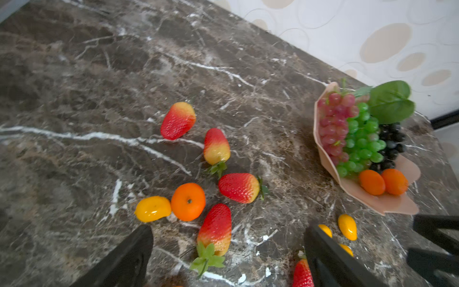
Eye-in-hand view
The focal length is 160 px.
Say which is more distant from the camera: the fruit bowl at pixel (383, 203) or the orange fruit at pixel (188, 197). fruit bowl
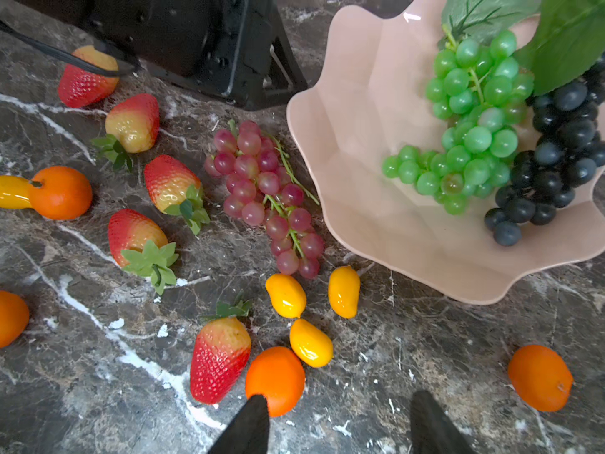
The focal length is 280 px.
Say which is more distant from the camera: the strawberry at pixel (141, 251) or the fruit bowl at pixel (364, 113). fruit bowl
